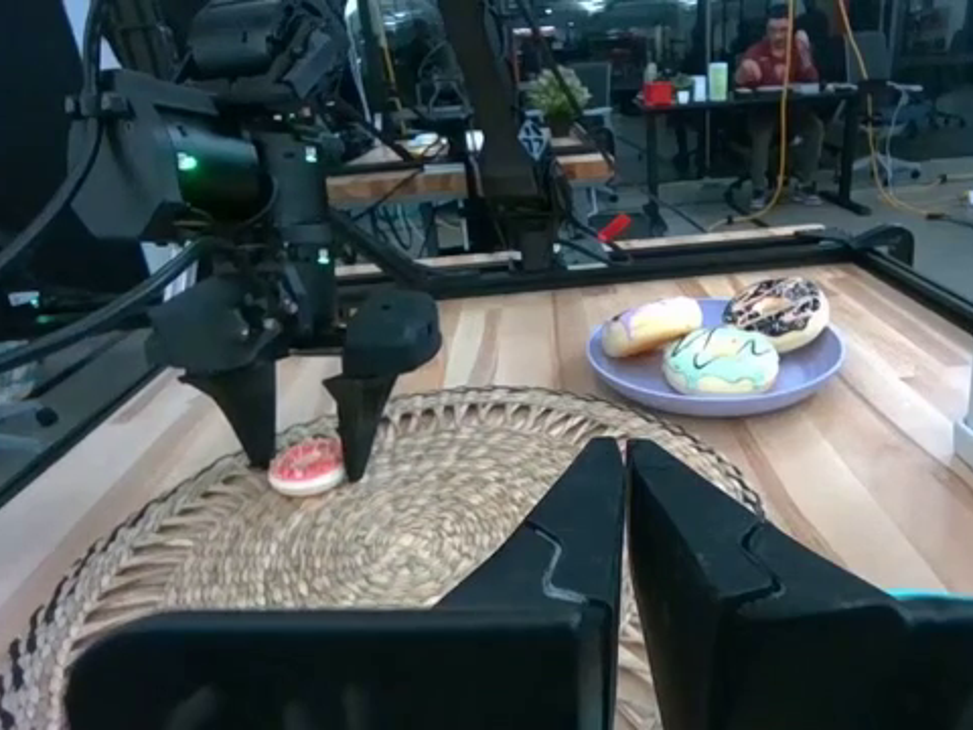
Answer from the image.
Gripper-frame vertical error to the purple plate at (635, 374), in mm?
It's 130 mm down.
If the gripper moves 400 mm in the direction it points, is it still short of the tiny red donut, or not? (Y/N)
N
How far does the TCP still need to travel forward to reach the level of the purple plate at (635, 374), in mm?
Roughly 384 mm.
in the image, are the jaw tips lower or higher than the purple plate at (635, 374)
The jaw tips are lower in the image.
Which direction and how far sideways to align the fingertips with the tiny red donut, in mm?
That's 172 mm to the left.
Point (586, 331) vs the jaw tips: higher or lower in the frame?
In the frame, point (586, 331) appears higher than the jaw tips.
